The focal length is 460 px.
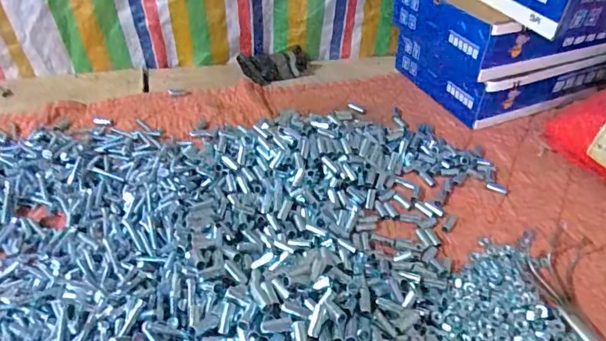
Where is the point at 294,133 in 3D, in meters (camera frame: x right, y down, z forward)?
(-0.014, -0.062, 0.782)

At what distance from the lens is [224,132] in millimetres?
803

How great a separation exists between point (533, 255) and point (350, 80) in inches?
20.52

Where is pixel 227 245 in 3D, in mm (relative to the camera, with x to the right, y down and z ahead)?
(-99, 99, 609)

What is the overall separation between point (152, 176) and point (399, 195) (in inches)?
15.30

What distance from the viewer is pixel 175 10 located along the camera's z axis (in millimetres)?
908

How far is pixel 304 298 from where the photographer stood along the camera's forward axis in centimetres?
52.3

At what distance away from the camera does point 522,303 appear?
0.588 m

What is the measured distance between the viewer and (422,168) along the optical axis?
31.21 inches

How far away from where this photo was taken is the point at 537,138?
0.864m

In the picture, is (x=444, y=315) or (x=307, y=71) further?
(x=307, y=71)

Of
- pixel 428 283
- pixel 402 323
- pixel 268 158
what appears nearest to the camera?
pixel 402 323

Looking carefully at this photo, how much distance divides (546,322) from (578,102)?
1.646 ft

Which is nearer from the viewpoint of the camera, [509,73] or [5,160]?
[5,160]

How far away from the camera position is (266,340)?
0.487 meters

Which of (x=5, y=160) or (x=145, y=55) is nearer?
(x=5, y=160)

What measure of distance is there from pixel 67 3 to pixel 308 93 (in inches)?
19.03

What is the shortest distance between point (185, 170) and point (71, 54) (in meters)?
0.416

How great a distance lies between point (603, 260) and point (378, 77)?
555 millimetres

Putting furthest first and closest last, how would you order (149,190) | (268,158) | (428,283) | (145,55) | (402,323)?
(145,55)
(268,158)
(149,190)
(428,283)
(402,323)

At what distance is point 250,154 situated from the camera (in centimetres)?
76.6

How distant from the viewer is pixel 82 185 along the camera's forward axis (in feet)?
2.297

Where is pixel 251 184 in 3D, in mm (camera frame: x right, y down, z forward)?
(-81, 22, 733)
